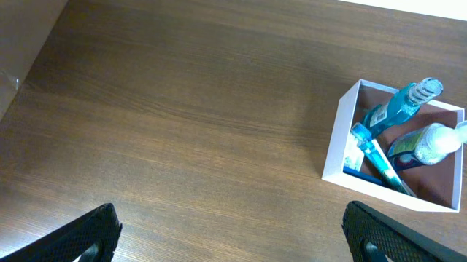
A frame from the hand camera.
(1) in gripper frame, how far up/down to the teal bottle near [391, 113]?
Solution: Down by 8.0 centimeters
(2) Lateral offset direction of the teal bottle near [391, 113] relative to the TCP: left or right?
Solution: Right
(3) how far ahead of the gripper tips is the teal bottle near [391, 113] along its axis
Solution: 31.0 centimeters
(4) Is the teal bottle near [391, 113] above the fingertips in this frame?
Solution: Yes
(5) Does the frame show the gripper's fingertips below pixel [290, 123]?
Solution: Yes
